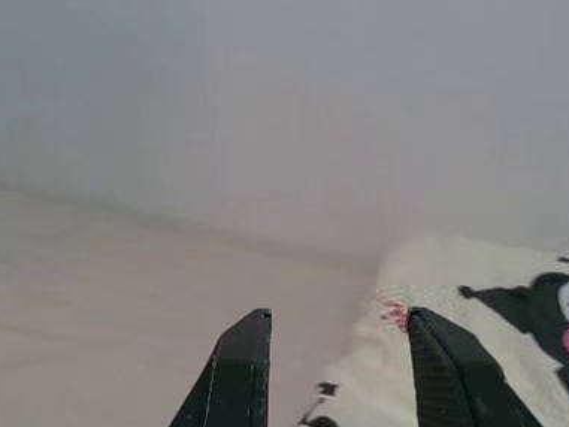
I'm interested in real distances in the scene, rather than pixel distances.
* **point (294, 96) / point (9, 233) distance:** 48 centimeters
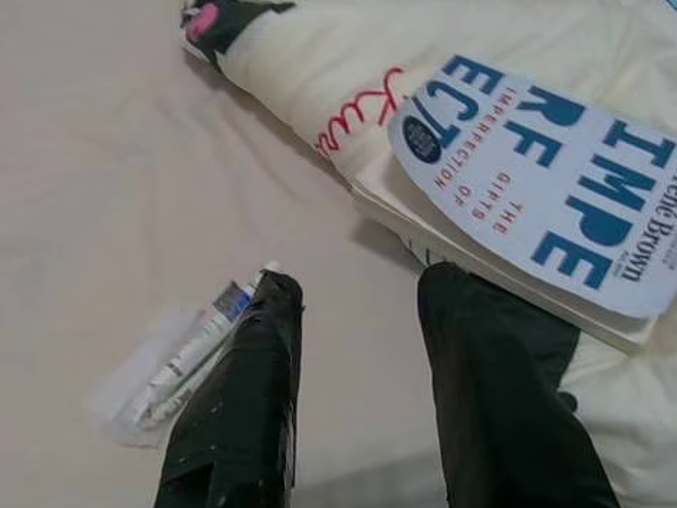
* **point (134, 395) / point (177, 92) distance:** 32 centimeters
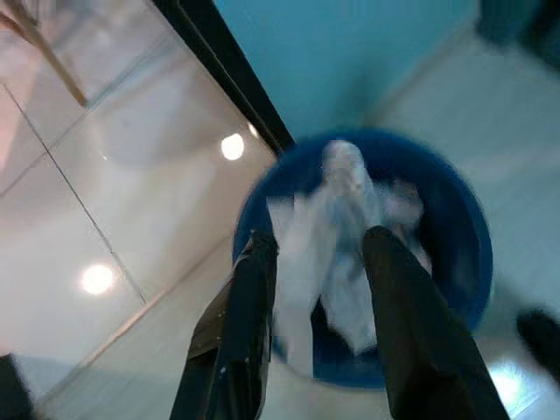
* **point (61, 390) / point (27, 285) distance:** 25 centimeters
